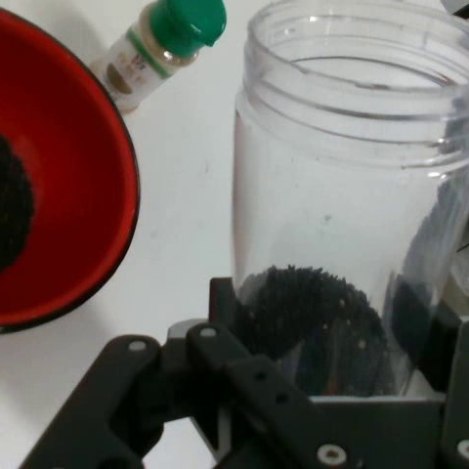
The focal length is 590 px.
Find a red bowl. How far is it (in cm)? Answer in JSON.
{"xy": [63, 137], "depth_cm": 33.0}
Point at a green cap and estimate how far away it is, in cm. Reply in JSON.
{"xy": [164, 43], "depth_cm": 32.2}
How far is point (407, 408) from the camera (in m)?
0.114
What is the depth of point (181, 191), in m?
0.416
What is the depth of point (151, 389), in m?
0.133
